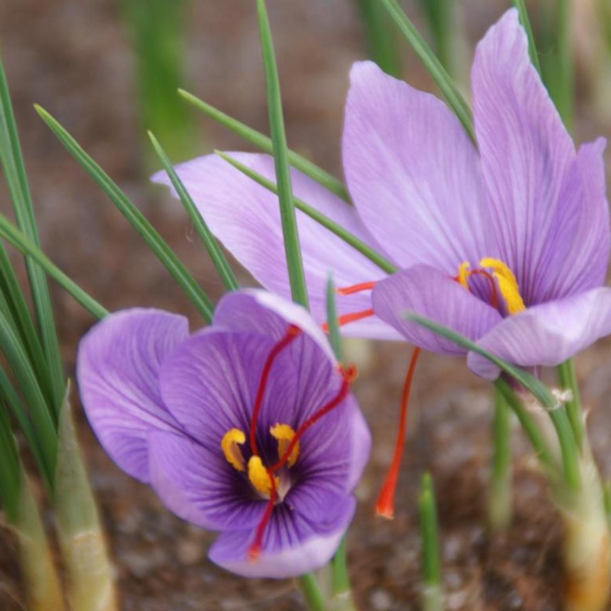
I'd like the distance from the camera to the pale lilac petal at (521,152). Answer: approx. 25 centimeters
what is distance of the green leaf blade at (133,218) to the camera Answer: approx. 25 centimeters
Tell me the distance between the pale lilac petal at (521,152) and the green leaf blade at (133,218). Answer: approx. 6 centimeters
